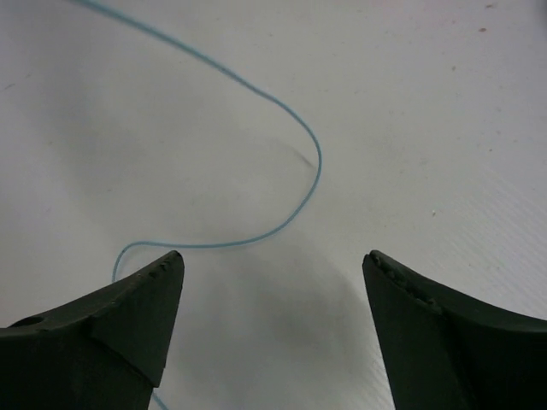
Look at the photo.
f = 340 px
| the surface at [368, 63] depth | 0.291 m |
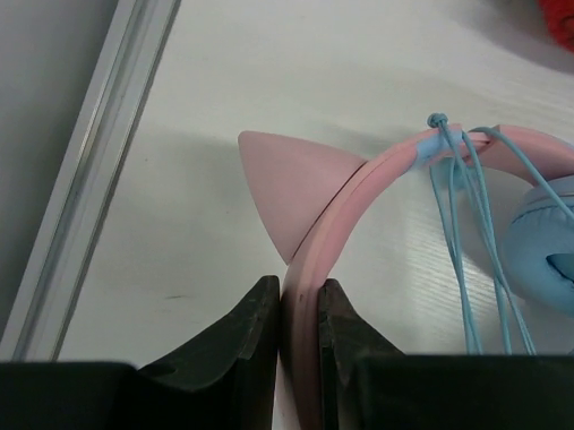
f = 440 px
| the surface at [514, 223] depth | 0.182 m |
